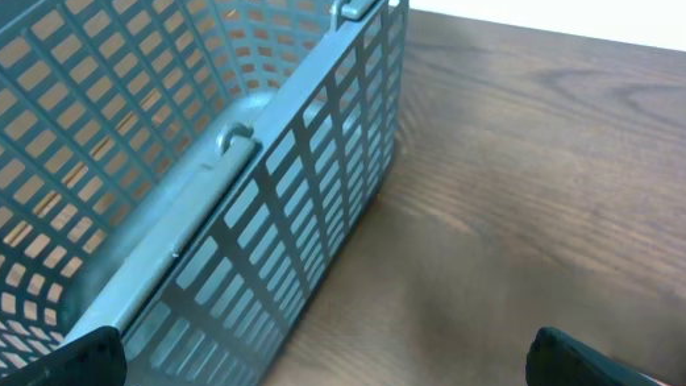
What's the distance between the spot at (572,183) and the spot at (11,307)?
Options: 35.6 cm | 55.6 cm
55.6 cm
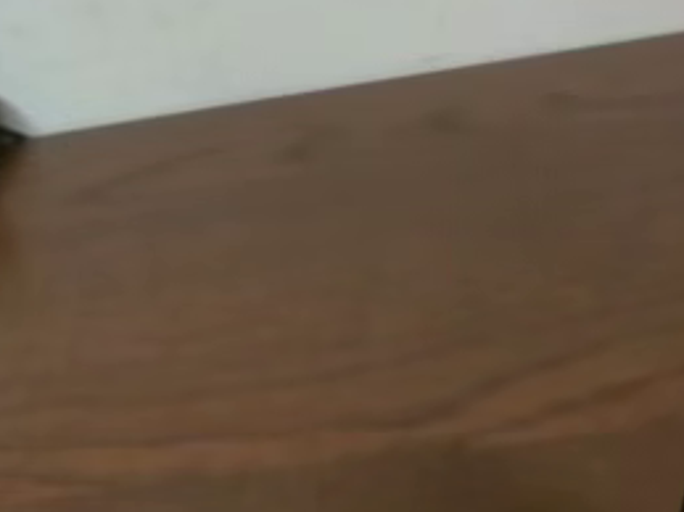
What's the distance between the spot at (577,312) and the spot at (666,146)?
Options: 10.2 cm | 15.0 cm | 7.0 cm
15.0 cm
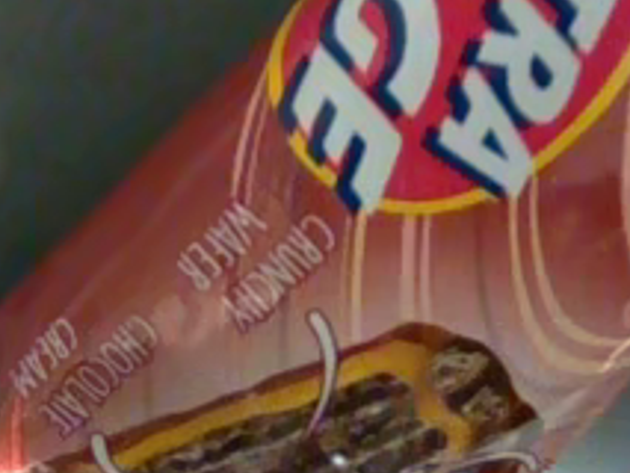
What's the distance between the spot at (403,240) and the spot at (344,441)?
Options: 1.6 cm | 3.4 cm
1.6 cm
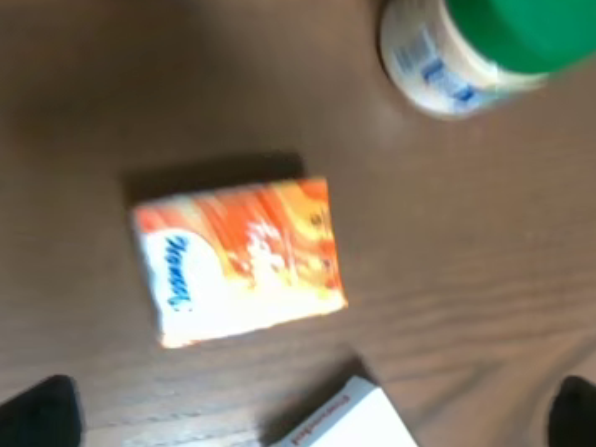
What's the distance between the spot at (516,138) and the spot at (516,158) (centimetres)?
1.0 cm
